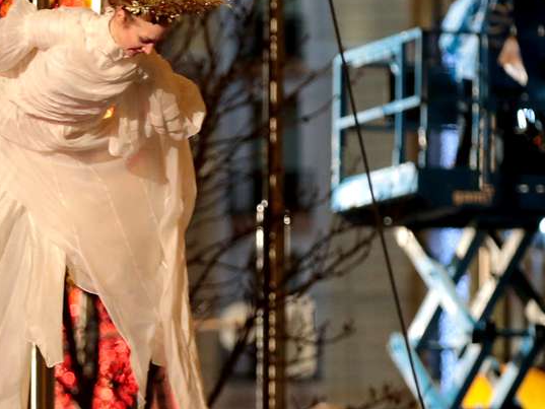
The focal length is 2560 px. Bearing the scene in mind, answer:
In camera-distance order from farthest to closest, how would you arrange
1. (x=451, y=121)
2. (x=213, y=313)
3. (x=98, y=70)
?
(x=213, y=313), (x=451, y=121), (x=98, y=70)

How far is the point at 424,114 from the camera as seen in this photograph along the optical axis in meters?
22.4

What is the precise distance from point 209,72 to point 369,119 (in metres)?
3.39

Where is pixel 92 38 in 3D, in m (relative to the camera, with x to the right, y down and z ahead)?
(-0.68, -0.63, 9.72)

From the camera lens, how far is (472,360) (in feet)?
82.5

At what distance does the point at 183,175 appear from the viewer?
34.4ft

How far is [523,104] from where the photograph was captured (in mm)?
21994

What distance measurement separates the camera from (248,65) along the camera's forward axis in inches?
1001

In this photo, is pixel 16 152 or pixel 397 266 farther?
pixel 397 266

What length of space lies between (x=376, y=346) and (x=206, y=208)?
9.63 metres

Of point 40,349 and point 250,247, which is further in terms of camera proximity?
point 250,247

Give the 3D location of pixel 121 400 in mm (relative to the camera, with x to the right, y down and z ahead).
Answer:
(-1423, 1846, 24023)

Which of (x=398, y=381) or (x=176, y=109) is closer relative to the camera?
(x=176, y=109)

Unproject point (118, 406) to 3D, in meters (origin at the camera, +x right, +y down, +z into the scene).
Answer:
(-1.46, 1.92, 24.24)

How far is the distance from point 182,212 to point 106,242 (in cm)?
39

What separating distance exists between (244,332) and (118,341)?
6.68ft

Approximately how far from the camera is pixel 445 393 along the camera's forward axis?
25.4 metres

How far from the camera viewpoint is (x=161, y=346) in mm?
10315

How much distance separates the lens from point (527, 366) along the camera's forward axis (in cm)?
2542

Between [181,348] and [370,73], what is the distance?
29.1m

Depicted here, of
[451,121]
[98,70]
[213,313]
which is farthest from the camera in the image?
[213,313]

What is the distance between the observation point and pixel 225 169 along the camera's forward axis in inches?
1257

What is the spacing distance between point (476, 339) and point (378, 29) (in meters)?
16.7
